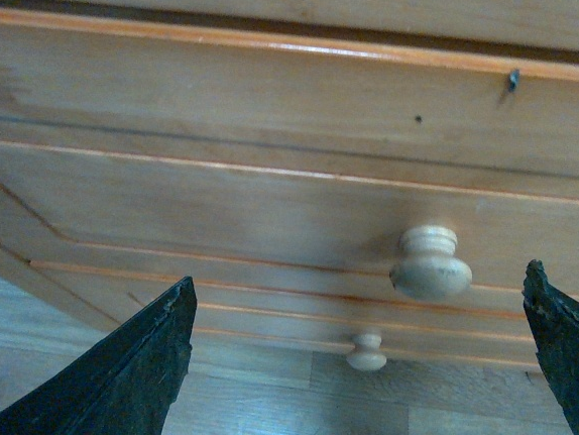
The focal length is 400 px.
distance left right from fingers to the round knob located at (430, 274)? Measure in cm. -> 2.4 cm right
